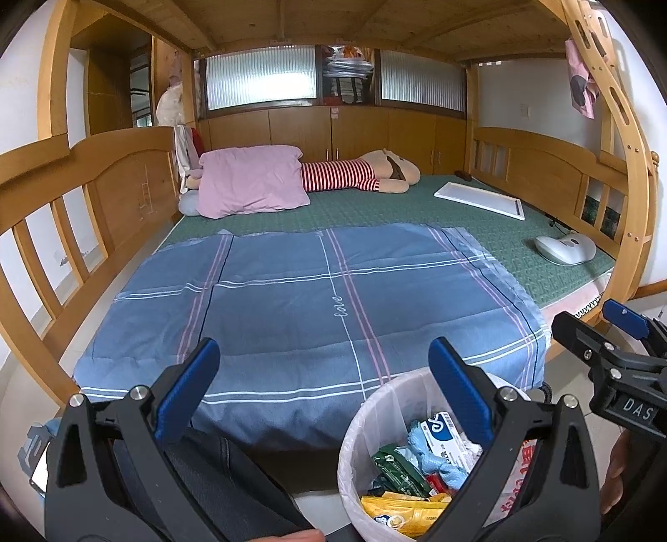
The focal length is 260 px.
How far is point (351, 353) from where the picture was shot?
413 millimetres

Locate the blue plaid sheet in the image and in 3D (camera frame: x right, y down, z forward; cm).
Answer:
(316, 300), at (-1.5, 6.7, 54.2)

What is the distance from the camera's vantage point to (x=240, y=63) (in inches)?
46.45

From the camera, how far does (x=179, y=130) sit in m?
1.02

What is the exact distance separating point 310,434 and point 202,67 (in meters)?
1.91

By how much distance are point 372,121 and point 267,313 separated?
58.28 inches

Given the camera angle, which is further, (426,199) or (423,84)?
(423,84)

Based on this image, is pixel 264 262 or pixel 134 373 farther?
pixel 264 262

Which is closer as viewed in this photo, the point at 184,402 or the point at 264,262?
the point at 184,402

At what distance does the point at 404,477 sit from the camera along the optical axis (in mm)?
264

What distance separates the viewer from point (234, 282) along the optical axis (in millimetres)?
605

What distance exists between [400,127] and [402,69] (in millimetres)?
462

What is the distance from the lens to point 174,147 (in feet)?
3.33

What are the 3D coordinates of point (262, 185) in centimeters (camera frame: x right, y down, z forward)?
(-26.2, -36.0, 104.7)

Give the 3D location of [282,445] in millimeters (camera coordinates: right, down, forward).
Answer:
(-65, 280, 332)

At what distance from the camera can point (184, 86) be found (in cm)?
108.1

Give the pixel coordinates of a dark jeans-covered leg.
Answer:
(208, 471)

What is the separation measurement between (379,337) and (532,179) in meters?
1.44

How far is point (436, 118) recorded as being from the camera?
4.853ft
